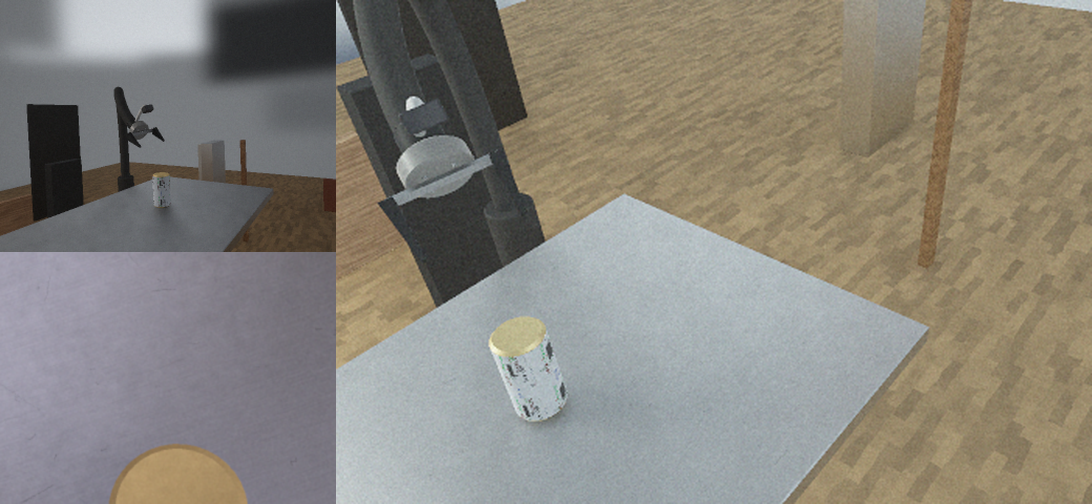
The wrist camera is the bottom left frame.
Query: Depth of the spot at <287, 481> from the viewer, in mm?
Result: Estimated at 367 mm.
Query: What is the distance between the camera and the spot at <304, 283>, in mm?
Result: Its depth is about 442 mm.
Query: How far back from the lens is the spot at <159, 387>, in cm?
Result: Approximately 40.5 cm.
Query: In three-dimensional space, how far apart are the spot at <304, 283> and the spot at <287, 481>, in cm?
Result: Looks like 16.8 cm.
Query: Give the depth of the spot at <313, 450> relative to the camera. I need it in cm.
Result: About 37.6 cm from the camera.
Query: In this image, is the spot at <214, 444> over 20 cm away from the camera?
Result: Yes.
